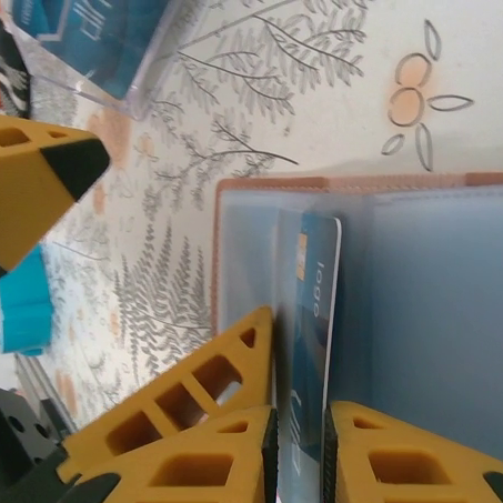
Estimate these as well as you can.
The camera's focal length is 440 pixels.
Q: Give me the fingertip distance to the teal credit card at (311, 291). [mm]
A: 30 mm
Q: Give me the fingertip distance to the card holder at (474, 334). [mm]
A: 42 mm
